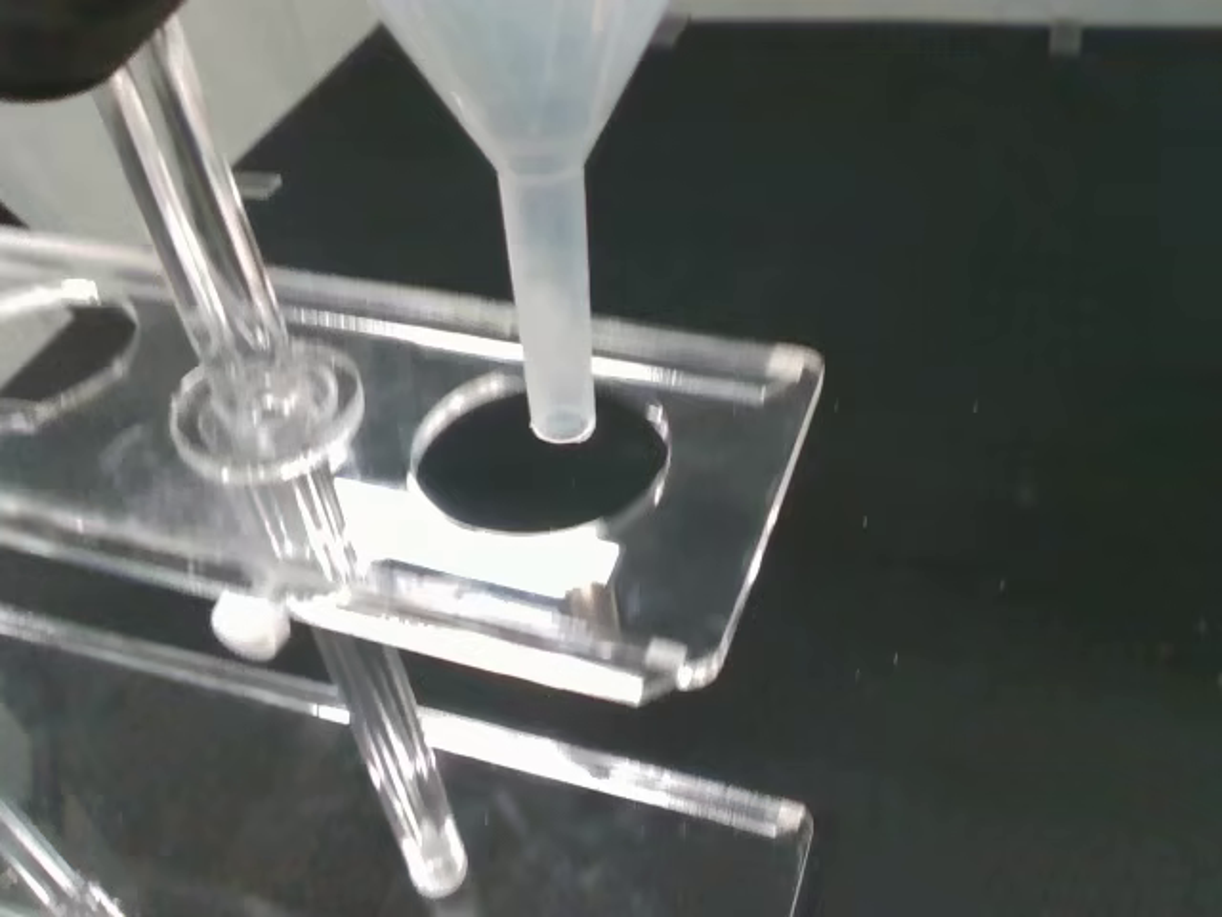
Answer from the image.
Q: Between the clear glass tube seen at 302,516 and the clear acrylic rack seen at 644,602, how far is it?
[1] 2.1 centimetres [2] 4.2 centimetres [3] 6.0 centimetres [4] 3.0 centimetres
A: 3
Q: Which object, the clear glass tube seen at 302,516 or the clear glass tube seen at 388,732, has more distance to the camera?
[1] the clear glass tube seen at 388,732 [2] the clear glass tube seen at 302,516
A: 1
